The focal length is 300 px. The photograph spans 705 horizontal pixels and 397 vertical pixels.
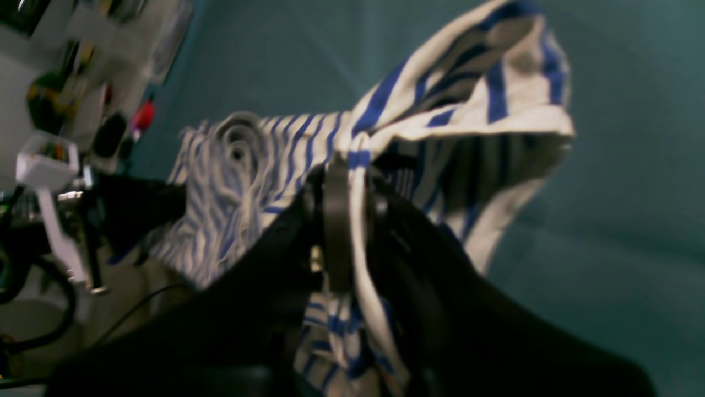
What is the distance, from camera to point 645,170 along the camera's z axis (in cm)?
13.6

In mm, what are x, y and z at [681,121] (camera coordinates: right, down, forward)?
(148, -35, 134)

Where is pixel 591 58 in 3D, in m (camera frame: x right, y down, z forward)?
(0.127, -0.075, 0.159)

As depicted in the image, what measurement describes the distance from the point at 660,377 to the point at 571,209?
0.243ft

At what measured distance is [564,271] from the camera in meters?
0.142

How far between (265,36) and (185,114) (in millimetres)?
180

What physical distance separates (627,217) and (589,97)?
0.209 feet

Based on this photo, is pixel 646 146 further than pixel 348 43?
No

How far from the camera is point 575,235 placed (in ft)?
0.470

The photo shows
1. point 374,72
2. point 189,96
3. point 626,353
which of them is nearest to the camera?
point 626,353

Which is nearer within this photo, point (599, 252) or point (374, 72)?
point (599, 252)

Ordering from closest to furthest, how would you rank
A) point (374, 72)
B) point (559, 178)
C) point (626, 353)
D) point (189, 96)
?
point (626, 353) < point (559, 178) < point (374, 72) < point (189, 96)

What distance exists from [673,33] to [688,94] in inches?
1.31

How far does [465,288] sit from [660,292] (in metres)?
0.126

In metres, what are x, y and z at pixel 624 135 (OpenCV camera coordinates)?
(0.130, -0.030, 0.143)

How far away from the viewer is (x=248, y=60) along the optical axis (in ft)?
1.122

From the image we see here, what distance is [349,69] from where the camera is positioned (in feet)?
0.813

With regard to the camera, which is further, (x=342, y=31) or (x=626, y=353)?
(x=342, y=31)

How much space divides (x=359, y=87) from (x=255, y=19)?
0.210 meters

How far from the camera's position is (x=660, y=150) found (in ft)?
0.443

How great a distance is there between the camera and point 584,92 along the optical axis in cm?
15.7

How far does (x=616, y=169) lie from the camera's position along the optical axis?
14.2 cm

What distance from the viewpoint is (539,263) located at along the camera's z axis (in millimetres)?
148
